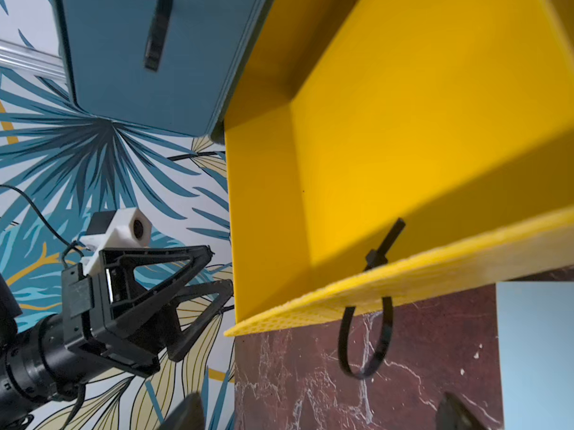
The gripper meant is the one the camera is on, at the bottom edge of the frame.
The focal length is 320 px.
- The pulled-out yellow drawer at (440, 96): left or right of the hand?
- Right
- From the gripper's perspective, how far above or below its aim is the pulled-out yellow drawer at (440, 96)?
- Up by 7.1 cm
- Along the approach vector, what's the offset from the TCP to the pulled-out yellow drawer at (440, 96)?
- Approx. 11.1 cm
